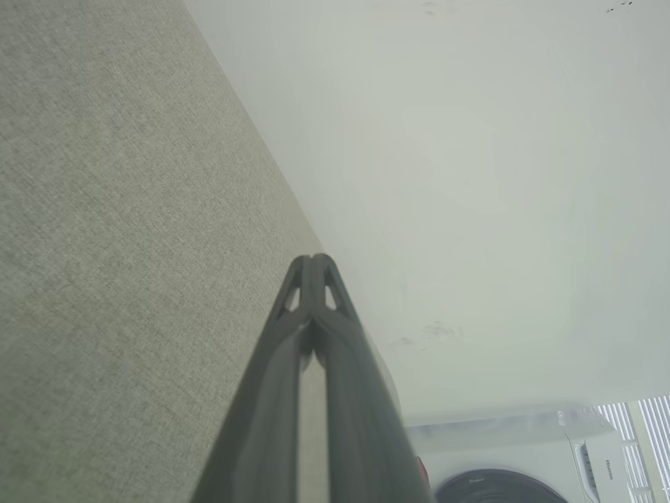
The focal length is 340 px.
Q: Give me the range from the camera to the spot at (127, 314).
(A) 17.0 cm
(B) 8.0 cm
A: (A) 17.0 cm
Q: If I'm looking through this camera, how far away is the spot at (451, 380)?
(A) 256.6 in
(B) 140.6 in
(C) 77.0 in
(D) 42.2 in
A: (D) 42.2 in
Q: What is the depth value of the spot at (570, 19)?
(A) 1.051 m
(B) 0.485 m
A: (B) 0.485 m
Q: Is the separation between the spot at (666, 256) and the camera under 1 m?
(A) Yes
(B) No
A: (A) Yes
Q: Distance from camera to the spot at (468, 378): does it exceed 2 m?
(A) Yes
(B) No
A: (B) No
